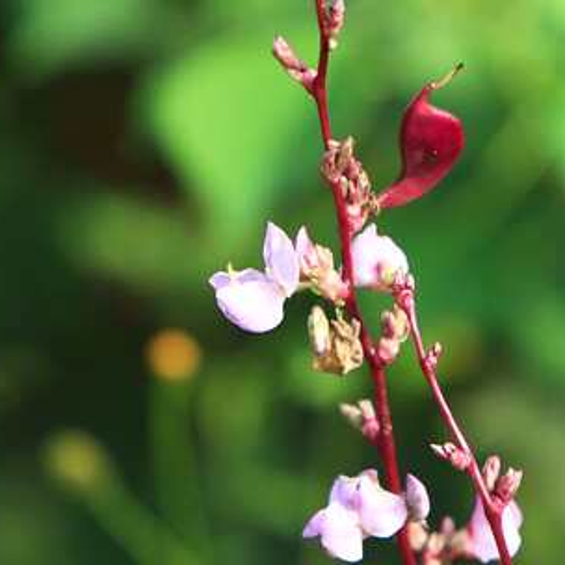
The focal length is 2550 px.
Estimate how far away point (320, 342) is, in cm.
56.8
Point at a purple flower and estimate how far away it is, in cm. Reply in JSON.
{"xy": [259, 287], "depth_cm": 57.3}
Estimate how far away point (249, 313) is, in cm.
56.9
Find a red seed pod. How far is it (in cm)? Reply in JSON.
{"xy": [424, 147], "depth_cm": 57.9}
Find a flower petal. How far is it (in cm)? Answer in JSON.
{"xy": [281, 259], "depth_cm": 57.2}
